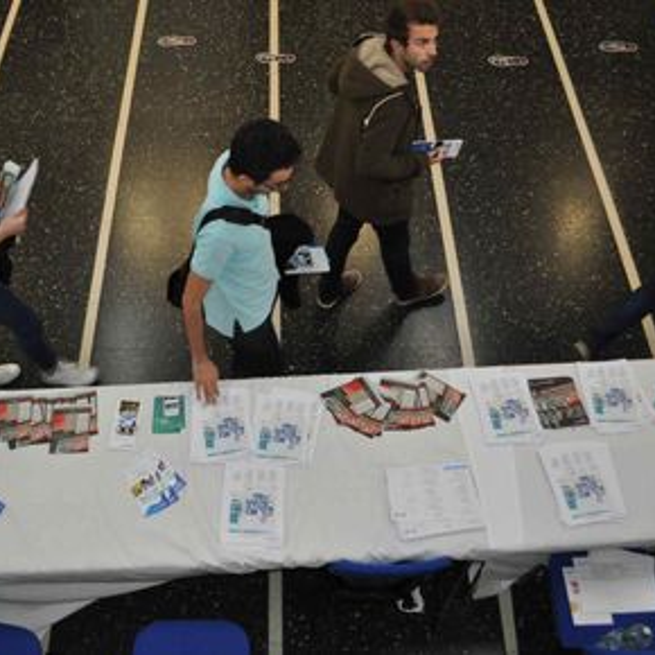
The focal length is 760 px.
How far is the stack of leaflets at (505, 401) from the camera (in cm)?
317.4
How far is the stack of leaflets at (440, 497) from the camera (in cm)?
291.6
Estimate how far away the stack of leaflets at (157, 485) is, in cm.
298.8
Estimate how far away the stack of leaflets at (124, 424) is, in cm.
316.6
